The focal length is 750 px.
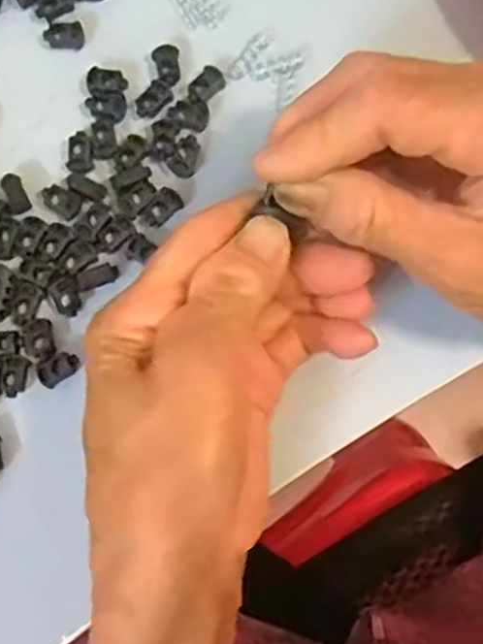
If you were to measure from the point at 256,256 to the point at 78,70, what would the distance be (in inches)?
4.79

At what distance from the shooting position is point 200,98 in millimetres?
287

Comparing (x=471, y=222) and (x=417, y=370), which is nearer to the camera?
(x=471, y=222)

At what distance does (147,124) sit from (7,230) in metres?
0.067

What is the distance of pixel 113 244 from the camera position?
0.920ft

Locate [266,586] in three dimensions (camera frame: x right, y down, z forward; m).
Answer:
(0.014, 0.154, 0.445)

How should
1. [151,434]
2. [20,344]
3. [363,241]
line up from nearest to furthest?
[151,434] → [363,241] → [20,344]

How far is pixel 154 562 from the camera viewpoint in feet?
0.671

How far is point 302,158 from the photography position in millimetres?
221

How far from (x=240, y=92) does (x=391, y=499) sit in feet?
0.981

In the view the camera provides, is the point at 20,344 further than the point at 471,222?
Yes

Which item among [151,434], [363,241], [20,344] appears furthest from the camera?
[20,344]

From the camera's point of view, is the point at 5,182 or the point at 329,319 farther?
the point at 5,182

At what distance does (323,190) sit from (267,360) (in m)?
0.062

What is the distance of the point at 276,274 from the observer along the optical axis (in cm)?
23.2

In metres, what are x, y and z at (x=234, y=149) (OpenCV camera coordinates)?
(-0.003, -0.066, 0.287)

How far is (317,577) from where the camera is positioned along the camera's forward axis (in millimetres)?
451

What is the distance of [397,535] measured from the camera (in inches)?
18.12

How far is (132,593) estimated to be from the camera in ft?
0.678

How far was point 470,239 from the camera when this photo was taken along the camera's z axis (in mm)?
219

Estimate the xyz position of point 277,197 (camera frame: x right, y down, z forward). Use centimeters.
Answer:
(1.1, -3.8, 23.3)

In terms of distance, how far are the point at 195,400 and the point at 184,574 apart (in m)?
0.048
